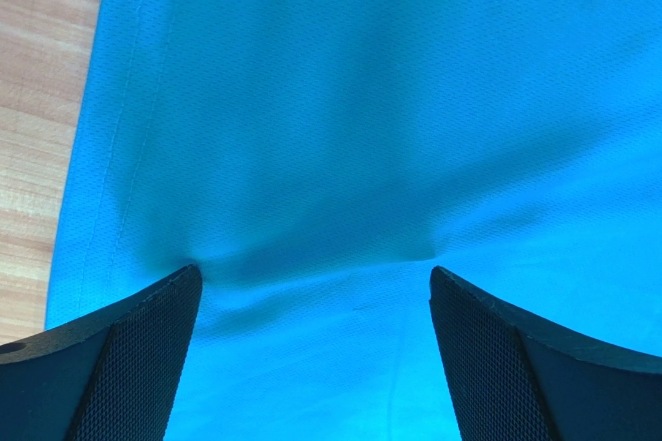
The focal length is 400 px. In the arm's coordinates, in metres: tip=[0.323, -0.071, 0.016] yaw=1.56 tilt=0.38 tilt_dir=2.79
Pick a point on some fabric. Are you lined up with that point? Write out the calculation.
Fabric: pixel (331, 146)
Where the gripper would land: (311, 264)
Offset right in the picture: about 0.006 m
Offset up in the picture: about 0.047 m
Picture right, in the arm's axes = (cos(yaw), sin(yaw)) = (cos(1.56), sin(1.56)) = (0.011, 1.000)
Picture up, in the arm's axes = (-sin(yaw), cos(yaw)) = (-1.000, 0.011)
Move = offset right * picture right + offset up * picture up = 0.006 * (0.011, 1.000) + 0.047 * (-1.000, 0.011) = (-0.047, 0.007) m
New position = tip + move = (0.323, -0.071) + (-0.047, 0.007) = (0.276, -0.064) m
Distance to move = sqrt((-0.047)^2 + 0.007^2) = 0.048 m
Lined up (within 0.02 m)? 0.048 >= 0.02, so no
